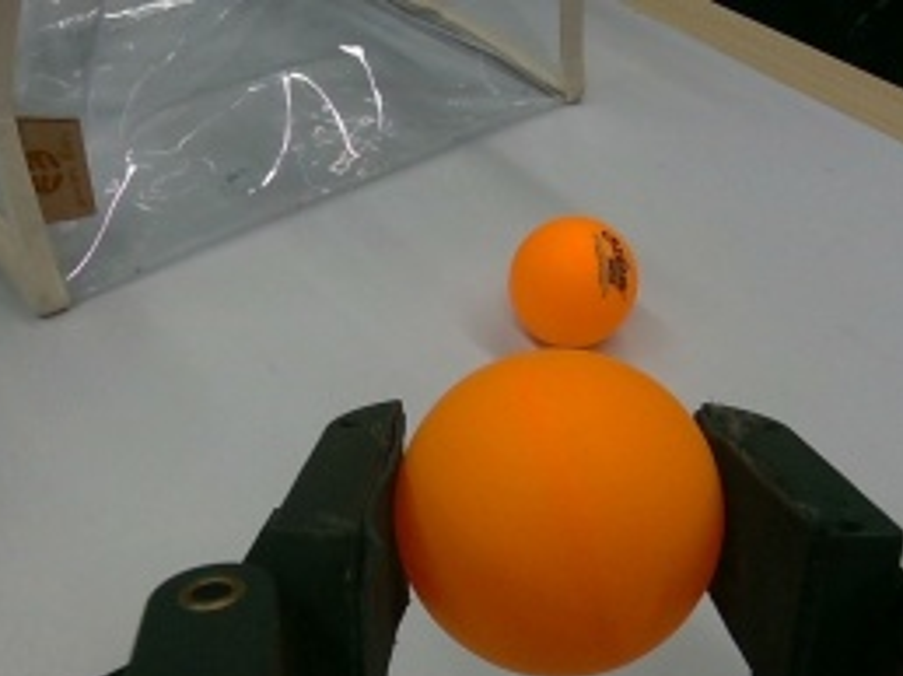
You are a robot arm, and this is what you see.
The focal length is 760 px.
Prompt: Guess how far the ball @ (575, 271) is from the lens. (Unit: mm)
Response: 220 millimetres

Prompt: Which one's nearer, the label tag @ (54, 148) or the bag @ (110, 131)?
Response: the label tag

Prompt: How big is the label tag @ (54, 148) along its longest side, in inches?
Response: 1.2 inches

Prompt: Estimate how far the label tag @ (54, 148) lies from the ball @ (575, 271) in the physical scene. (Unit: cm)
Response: 16.3 centimetres

